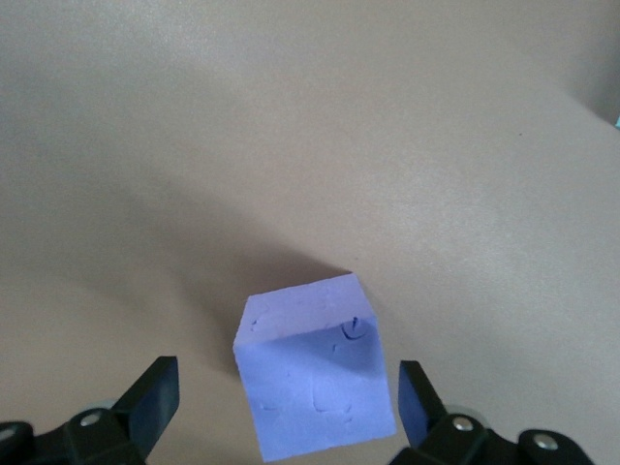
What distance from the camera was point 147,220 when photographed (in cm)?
19.7

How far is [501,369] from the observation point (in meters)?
0.229

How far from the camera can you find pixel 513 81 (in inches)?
7.71

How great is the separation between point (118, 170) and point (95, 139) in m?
0.018

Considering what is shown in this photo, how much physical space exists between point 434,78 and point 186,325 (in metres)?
0.188

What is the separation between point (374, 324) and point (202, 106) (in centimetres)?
13.4

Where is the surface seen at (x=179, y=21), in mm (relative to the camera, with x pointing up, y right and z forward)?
(104, -64, 179)

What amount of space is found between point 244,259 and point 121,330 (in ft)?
0.263

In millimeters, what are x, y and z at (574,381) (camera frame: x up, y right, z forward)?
(-91, 165, 235)

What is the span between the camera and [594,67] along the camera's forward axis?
0.648ft

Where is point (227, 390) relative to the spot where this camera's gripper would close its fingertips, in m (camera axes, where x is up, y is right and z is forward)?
(-0.028, -0.040, 0.055)

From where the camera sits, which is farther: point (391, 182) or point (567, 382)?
point (567, 382)

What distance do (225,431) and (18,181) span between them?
0.178 meters

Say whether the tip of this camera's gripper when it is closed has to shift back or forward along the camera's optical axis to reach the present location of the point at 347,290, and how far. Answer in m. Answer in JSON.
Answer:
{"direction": "forward", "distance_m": 0.021}

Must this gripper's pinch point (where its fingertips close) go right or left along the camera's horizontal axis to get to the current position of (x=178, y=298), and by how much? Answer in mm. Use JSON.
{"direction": "left", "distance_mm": 64}

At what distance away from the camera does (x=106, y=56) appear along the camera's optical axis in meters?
0.180

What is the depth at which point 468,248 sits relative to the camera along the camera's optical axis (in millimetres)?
212

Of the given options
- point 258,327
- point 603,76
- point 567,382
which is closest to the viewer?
point 258,327

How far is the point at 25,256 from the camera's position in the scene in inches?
7.71

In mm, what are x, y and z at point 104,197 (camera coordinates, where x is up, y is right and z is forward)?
(20, -108, 193)

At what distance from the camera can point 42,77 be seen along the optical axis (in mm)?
180

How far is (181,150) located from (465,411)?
0.226m

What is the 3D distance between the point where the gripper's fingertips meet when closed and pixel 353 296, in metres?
0.046

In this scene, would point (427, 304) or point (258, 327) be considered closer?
point (258, 327)

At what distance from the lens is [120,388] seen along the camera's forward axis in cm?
21.5

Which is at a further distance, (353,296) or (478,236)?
(478,236)

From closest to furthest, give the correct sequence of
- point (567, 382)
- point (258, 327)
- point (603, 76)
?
point (258, 327) → point (603, 76) → point (567, 382)
